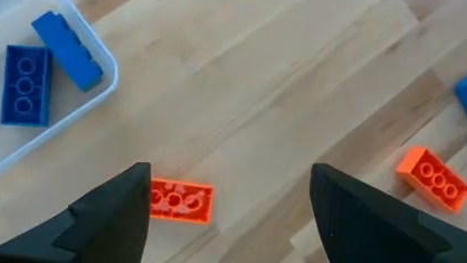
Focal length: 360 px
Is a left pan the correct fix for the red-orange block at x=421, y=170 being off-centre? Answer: No
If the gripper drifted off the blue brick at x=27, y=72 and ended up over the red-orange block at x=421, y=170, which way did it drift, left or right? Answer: Right
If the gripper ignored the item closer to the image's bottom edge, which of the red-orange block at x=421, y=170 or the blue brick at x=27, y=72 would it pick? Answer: The blue brick
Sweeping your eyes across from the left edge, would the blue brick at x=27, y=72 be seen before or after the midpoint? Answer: Before
